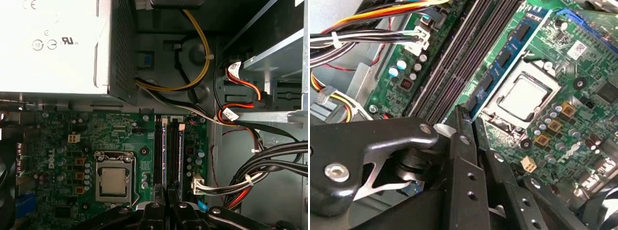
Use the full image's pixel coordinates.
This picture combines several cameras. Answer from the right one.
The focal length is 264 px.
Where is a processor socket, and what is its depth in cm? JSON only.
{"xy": [526, 95], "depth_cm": 23.3}
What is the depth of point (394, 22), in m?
0.210
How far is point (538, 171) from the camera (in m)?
0.283
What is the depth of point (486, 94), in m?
0.165
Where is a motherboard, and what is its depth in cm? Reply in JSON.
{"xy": [592, 72], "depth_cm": 22.8}
